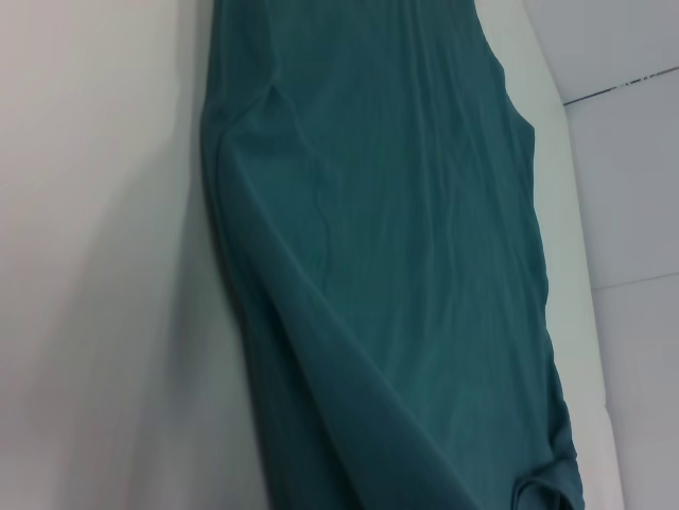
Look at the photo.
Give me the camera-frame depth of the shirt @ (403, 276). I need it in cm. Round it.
37 cm.
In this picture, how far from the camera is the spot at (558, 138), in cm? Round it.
104 cm.
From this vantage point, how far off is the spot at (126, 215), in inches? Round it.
8 in.
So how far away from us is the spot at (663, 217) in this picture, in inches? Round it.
39 in.
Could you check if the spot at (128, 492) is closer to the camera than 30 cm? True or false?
True.
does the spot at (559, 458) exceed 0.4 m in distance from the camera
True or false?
True.
